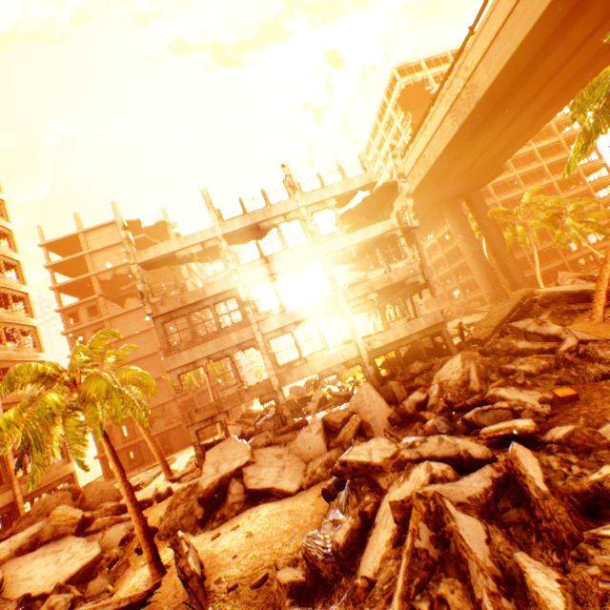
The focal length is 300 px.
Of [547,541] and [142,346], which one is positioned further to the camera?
[142,346]

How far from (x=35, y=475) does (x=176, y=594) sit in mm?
6227

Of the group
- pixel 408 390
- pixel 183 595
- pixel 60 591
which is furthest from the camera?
pixel 408 390

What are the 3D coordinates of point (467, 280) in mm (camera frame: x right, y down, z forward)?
(27273, -4079, 51188)

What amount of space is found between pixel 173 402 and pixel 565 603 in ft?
178

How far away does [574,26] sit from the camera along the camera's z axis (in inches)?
672

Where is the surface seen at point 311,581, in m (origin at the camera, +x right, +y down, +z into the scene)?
(0.13, 6.02, 6.64)

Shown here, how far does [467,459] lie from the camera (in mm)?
5969

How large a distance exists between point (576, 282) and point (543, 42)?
46.8 feet

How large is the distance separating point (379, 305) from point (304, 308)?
485 inches

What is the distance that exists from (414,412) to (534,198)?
30505 mm

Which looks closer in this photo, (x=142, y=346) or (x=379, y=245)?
(x=379, y=245)

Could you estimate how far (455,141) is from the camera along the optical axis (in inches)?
960

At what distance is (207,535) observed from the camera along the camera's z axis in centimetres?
1081

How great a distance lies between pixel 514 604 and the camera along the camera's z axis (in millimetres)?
3619

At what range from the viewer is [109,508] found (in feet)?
51.4

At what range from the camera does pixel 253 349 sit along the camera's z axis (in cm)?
6675

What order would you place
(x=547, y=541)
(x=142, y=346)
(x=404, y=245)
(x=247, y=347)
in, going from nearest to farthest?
(x=547, y=541)
(x=247, y=347)
(x=404, y=245)
(x=142, y=346)

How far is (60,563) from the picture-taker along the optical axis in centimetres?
1205

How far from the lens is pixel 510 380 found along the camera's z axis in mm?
9398

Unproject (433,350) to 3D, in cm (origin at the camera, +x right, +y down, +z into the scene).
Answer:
(795, 281, 1891)

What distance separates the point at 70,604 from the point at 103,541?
589 centimetres

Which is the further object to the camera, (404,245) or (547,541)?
(404,245)
